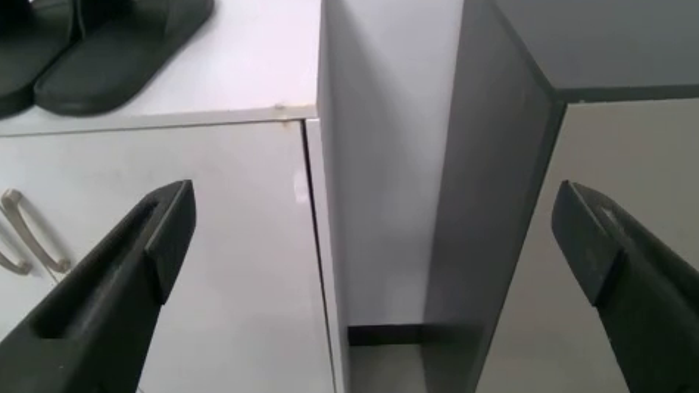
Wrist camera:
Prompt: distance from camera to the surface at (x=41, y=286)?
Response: Depth: 52.3 centimetres.

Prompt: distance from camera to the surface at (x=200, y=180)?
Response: Depth: 41.7 centimetres.

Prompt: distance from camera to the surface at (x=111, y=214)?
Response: Depth: 44.8 centimetres.

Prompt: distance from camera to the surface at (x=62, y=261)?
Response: Depth: 48.5 centimetres.

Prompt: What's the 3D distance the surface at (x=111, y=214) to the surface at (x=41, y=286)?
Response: Estimated: 16.3 centimetres.

